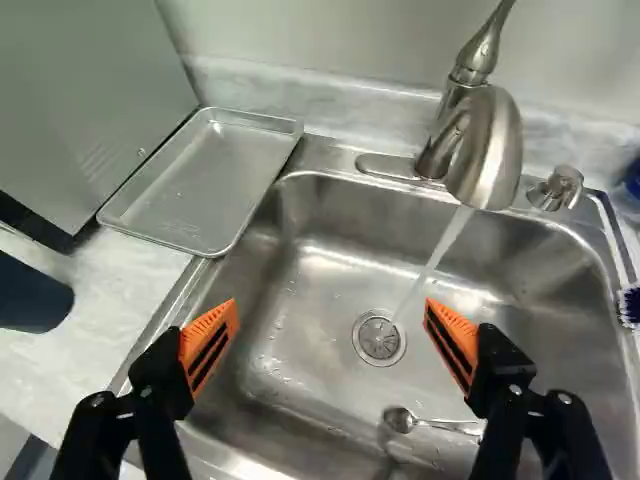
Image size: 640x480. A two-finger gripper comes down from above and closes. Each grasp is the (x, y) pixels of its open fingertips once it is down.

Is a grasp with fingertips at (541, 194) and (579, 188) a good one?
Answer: Yes

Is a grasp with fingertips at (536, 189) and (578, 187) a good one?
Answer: Yes

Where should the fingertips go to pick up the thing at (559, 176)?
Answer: [[544, 175], [575, 210]]

